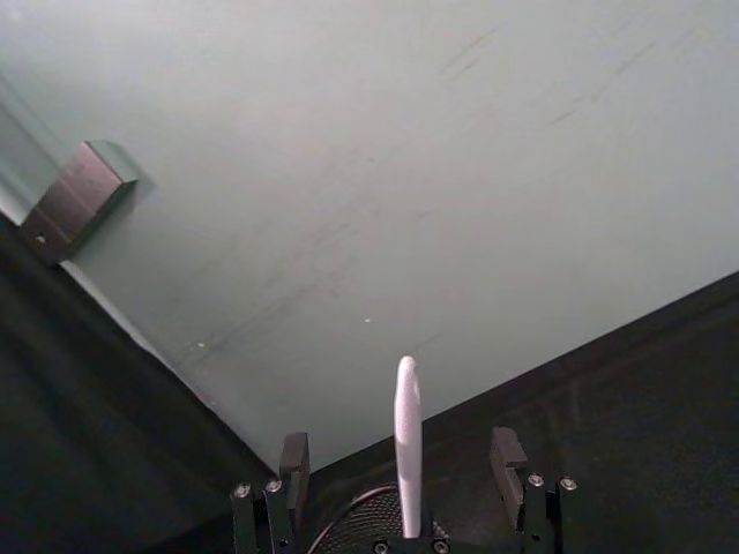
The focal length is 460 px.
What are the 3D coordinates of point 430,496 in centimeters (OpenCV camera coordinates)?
(5.4, 19.4, 40.1)

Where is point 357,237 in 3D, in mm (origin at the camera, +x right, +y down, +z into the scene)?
(-19, -67, 747)

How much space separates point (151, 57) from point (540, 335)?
2.490 feet

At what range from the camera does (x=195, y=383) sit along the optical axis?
0.948 m

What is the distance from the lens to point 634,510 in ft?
0.876

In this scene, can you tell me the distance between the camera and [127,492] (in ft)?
2.746

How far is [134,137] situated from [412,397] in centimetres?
75.7

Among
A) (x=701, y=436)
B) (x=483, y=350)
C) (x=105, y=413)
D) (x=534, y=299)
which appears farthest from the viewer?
(x=105, y=413)

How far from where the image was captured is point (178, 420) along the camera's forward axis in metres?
0.900

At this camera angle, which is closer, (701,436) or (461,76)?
(701,436)

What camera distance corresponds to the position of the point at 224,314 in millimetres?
863

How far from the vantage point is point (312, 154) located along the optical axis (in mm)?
707

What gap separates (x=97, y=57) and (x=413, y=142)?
518 millimetres

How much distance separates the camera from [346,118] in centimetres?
67.5

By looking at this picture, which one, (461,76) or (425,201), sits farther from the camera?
(425,201)

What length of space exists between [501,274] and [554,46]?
326 mm

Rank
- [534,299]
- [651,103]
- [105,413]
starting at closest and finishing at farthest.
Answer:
[651,103] < [534,299] < [105,413]

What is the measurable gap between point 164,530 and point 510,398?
766 mm

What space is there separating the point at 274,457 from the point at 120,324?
422 mm

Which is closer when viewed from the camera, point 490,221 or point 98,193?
point 490,221

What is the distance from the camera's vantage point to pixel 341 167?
0.707 m

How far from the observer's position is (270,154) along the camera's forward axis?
0.721 metres

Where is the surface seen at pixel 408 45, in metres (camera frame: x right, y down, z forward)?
(0.054, -0.319, 0.621)
